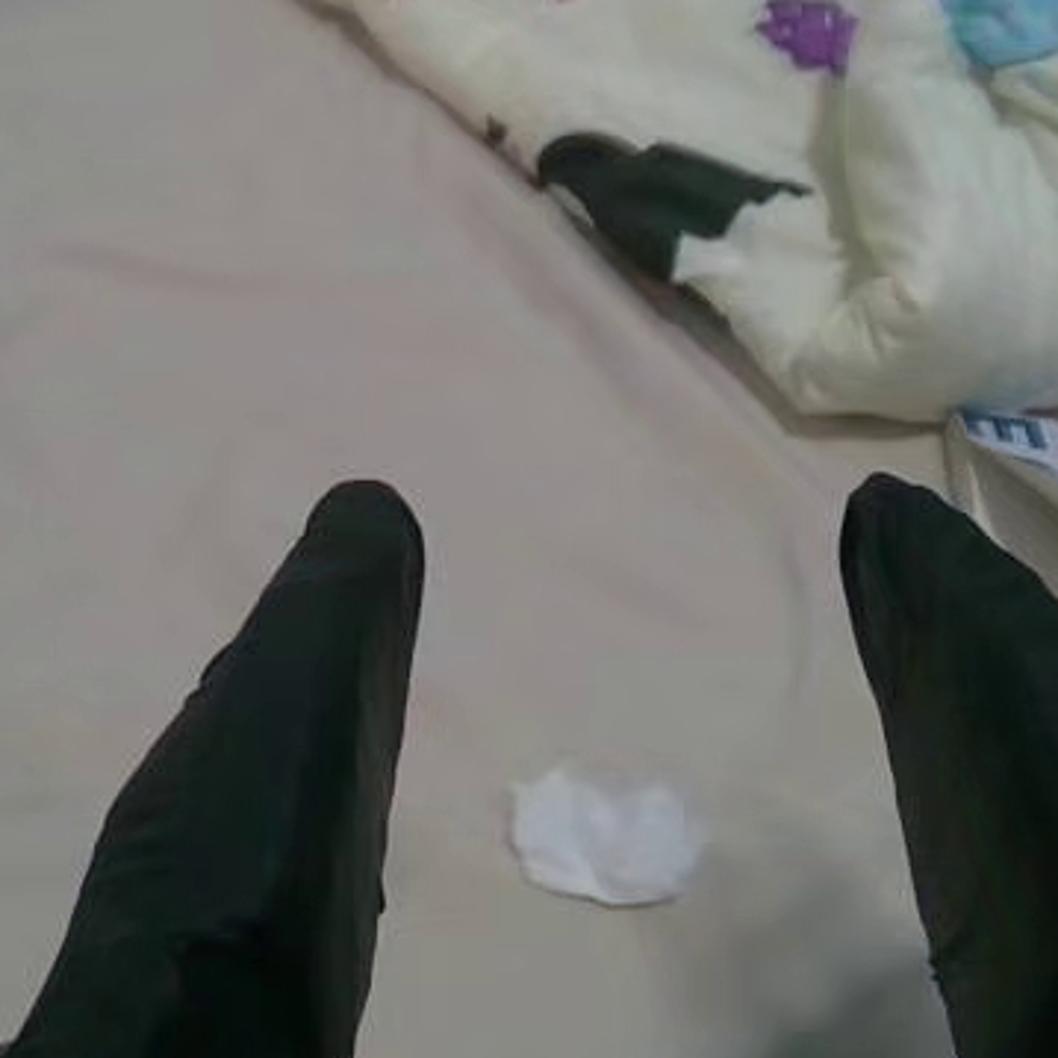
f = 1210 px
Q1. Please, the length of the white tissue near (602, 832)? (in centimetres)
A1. 7.4 cm

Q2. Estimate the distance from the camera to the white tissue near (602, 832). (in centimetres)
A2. 45.7 cm

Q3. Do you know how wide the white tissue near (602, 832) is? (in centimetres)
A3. 4.7 cm

